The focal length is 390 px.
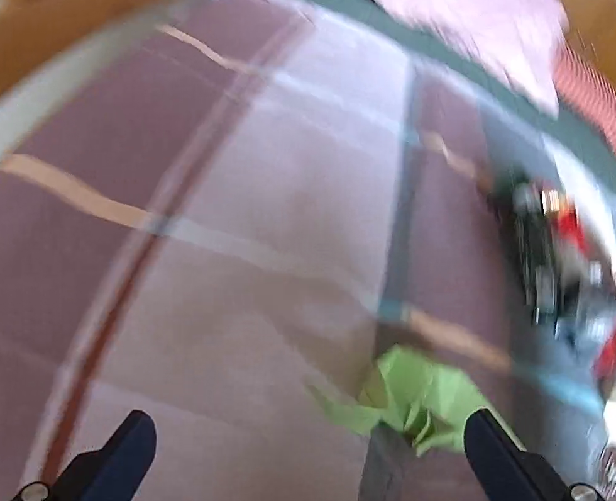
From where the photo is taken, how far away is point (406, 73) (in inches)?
18.68

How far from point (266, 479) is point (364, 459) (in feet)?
0.182

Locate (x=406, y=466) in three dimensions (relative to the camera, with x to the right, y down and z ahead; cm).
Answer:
(5.7, 12.0, 18.9)

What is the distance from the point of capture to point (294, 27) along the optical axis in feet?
1.455

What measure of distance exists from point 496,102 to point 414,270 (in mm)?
458

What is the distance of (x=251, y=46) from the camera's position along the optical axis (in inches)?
14.80

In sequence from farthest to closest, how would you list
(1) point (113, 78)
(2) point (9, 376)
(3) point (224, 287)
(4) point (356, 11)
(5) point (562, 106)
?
(5) point (562, 106)
(4) point (356, 11)
(1) point (113, 78)
(3) point (224, 287)
(2) point (9, 376)

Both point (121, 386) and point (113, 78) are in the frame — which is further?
point (113, 78)

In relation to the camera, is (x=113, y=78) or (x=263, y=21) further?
(x=263, y=21)

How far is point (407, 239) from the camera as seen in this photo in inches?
11.34

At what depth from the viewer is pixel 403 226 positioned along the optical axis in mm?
295

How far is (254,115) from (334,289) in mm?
166

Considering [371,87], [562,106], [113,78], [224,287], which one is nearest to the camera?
[224,287]

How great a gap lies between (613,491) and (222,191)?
437 millimetres

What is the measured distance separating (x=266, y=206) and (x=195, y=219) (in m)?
0.050

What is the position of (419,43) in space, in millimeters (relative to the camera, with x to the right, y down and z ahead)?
(190, -367, 587)

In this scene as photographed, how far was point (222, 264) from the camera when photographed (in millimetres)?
222

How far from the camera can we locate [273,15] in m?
0.440

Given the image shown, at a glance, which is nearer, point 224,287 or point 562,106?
point 224,287

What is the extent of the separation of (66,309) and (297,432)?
0.138m

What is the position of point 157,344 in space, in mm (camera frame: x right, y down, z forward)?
(-77, 46, 183)

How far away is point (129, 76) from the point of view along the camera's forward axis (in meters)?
0.273

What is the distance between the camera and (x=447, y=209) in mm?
330
